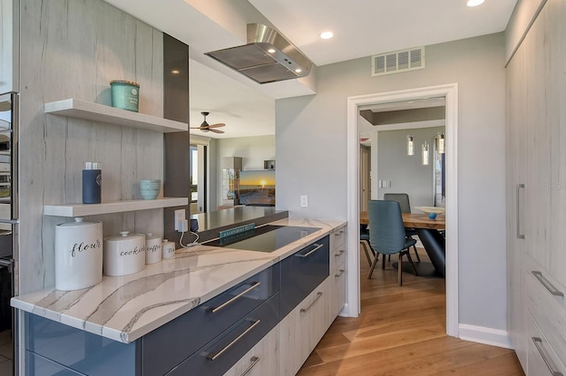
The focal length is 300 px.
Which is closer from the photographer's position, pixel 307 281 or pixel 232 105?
pixel 307 281

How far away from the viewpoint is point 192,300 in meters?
1.00

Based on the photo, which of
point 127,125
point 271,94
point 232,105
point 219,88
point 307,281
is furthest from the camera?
point 232,105

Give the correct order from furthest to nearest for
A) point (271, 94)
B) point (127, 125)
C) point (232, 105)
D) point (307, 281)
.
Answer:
1. point (232, 105)
2. point (271, 94)
3. point (307, 281)
4. point (127, 125)

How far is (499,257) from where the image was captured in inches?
87.4

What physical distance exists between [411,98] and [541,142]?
1.15 meters

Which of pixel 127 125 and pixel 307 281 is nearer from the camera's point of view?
pixel 127 125

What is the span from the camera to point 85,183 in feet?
3.87

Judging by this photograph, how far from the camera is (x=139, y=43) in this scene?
58.6 inches

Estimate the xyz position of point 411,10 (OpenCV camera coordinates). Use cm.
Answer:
(80, -111, 188)

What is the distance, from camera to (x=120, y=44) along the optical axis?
140 cm

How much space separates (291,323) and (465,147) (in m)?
1.80

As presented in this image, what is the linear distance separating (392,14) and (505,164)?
1.33m

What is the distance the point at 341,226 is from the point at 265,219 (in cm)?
65

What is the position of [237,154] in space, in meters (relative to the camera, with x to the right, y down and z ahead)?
(-1.25, -0.92, 8.28)

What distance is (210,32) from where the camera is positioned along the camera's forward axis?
5.29 ft

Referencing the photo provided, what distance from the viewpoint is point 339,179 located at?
2.70m

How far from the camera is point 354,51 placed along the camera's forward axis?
246 cm

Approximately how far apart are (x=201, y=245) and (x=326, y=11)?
163 cm

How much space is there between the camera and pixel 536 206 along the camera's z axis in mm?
1540

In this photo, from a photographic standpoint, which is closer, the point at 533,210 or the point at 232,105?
the point at 533,210

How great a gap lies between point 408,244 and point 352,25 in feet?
8.32

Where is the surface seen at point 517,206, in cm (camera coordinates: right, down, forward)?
(144, 11, 185)
